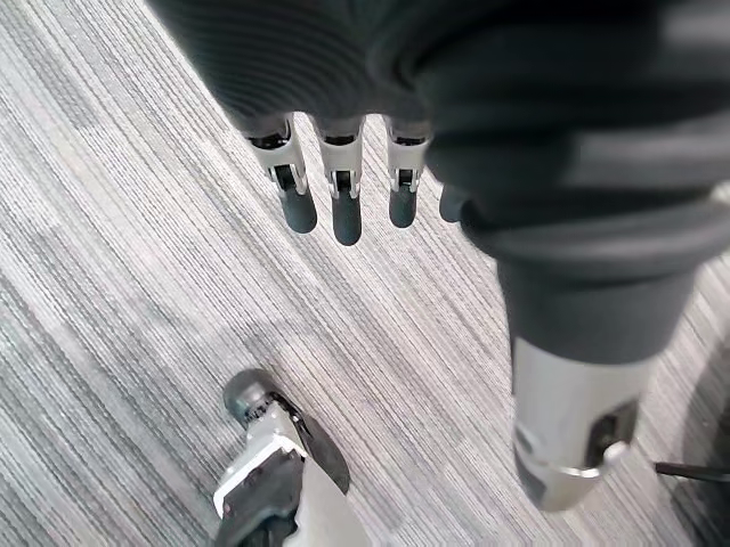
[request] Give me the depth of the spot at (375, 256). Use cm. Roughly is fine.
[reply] 50 cm
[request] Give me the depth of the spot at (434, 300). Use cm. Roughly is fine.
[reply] 51 cm
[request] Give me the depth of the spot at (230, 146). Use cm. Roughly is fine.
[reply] 47 cm
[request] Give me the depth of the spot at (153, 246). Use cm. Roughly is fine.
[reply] 43 cm
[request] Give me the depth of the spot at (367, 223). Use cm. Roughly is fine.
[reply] 50 cm
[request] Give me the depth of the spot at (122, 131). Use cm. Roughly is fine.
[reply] 43 cm
